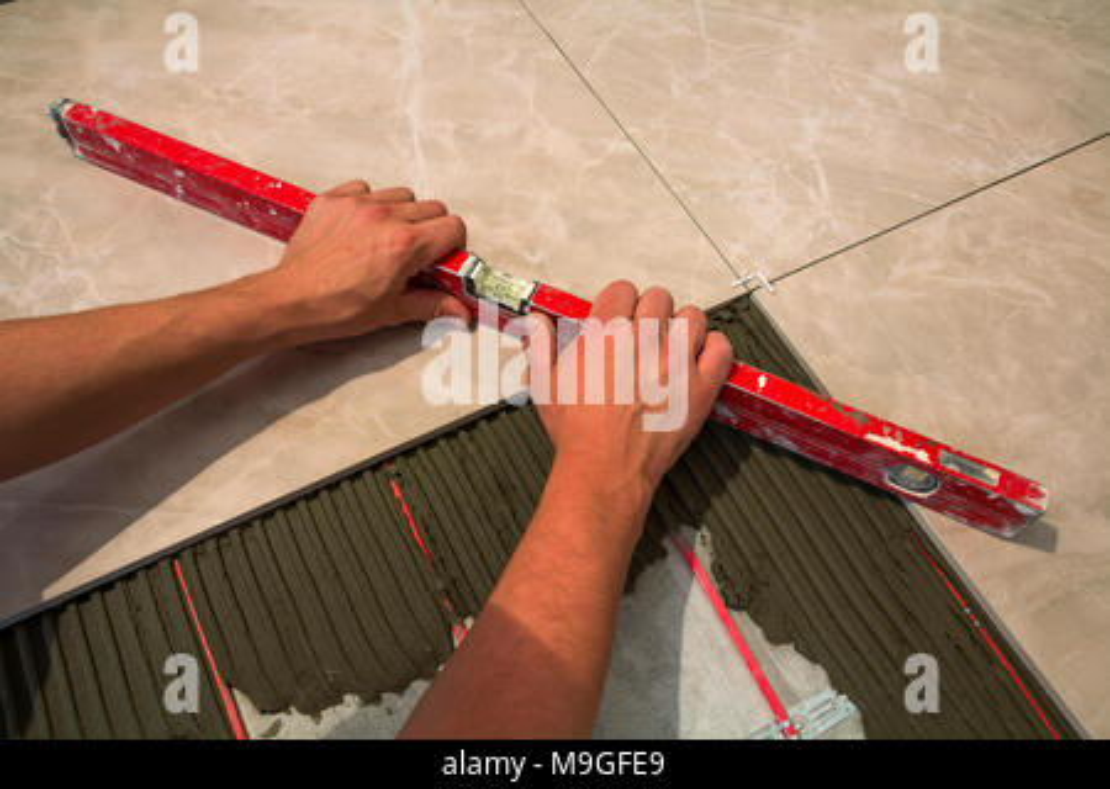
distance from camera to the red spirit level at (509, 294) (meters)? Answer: 0.452 meters, roughly.
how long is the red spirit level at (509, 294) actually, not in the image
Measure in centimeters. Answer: close to 59.0 centimeters
